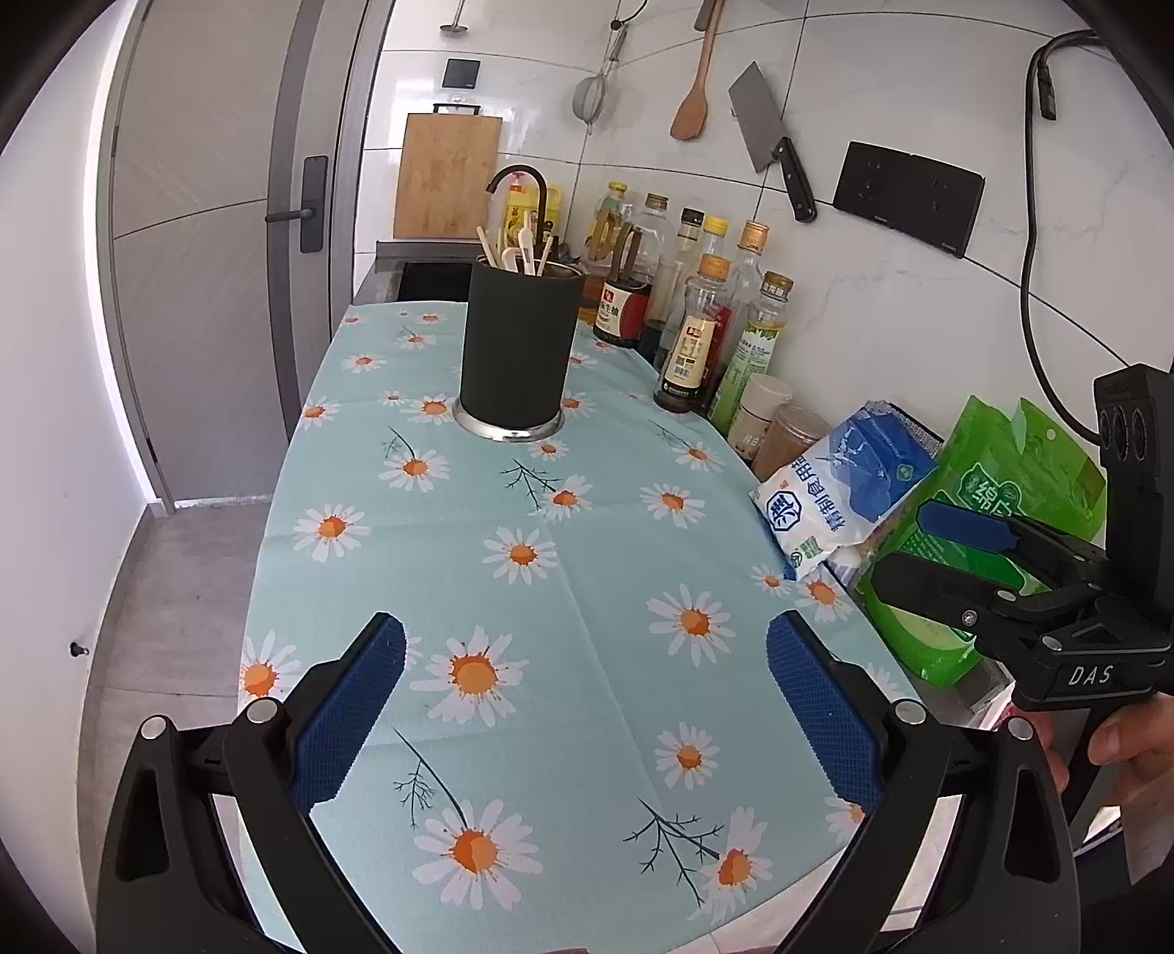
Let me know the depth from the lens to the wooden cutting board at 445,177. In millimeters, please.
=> 929
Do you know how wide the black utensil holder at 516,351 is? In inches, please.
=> 3.9
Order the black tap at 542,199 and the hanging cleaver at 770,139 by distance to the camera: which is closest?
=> hanging cleaver
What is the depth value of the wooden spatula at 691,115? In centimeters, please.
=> 55.3
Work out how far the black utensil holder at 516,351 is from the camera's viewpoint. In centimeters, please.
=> 38.8
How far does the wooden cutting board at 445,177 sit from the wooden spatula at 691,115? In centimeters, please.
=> 68.8
